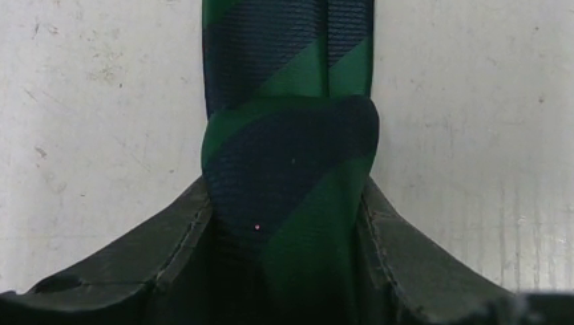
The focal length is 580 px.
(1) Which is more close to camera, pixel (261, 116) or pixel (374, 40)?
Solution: Pixel (261, 116).
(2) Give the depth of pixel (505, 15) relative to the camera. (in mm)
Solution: Approximately 155 millimetres.
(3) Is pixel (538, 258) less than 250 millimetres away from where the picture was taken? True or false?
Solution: True.
